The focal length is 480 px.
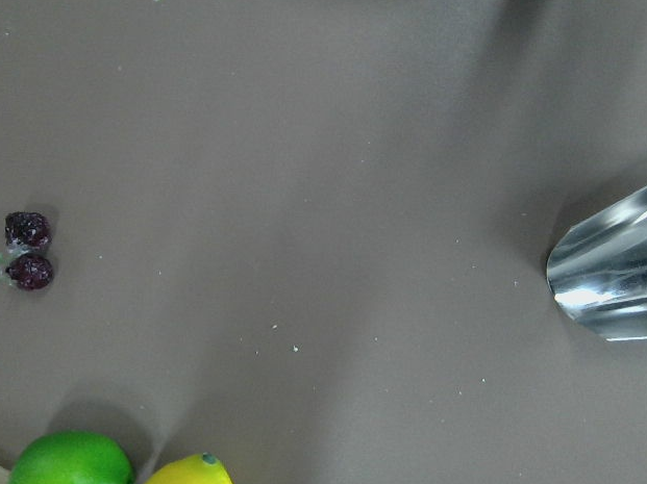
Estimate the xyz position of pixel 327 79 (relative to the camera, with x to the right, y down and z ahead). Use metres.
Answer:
(0.003, -0.105, 0.310)

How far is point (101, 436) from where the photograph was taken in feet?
0.98

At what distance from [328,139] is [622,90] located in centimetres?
18.4

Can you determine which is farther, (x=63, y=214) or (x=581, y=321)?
(x=63, y=214)

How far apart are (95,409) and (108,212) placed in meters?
0.13

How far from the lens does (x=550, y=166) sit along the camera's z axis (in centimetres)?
30.0

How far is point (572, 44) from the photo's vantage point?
0.30 m

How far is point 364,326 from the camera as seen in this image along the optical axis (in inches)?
12.04

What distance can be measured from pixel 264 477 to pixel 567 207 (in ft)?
0.84

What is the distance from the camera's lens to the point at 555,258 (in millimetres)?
294

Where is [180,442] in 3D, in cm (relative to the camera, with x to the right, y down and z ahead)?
(-9.3, 13.1, 31.2)

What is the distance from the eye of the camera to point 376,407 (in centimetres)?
30.4

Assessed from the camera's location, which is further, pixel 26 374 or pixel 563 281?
pixel 26 374

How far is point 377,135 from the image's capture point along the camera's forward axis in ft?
1.01

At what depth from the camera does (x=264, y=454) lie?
30.8 centimetres

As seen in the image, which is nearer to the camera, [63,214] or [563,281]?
[563,281]

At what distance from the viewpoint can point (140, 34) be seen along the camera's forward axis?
0.32 meters

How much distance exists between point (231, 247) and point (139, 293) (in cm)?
6.9

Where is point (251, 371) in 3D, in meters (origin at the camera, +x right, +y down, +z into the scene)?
(-0.046, 0.083, 0.310)

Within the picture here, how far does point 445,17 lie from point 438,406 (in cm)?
24.6

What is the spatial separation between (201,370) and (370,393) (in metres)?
0.11
